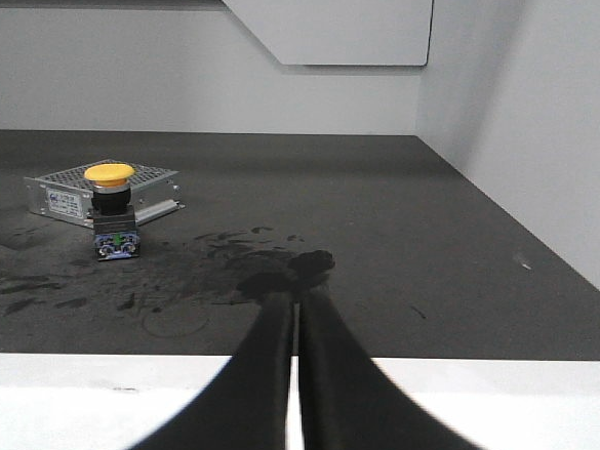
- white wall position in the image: (522,126)
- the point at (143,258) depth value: 0.436 m.
